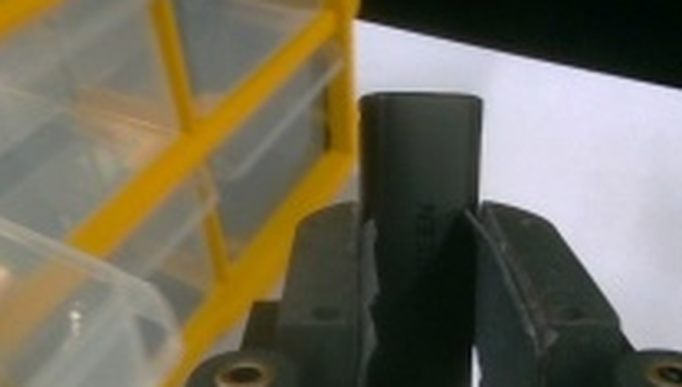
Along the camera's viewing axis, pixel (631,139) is 48.5 cm out.
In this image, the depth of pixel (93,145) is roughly 25.4 cm.
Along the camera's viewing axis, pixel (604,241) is 41.6 cm out.
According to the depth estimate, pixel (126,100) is 25.9 cm from the camera.
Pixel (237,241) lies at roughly 37.2 cm from the camera.
